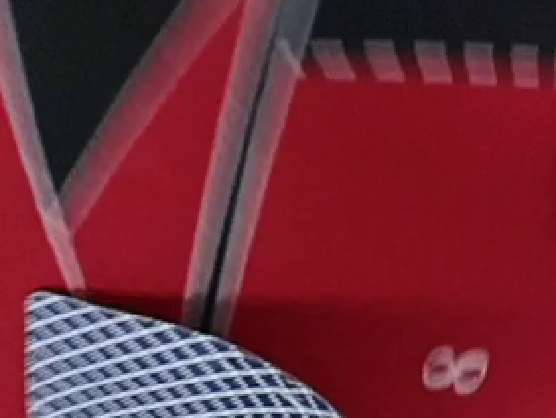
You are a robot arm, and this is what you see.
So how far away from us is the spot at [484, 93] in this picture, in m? 0.103 metres
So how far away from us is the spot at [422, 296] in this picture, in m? 0.118 metres
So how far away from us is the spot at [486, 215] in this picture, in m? 0.113 metres
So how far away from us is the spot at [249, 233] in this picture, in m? 0.108 metres
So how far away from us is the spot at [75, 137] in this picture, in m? 0.098 metres
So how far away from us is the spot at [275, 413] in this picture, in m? 0.101 metres
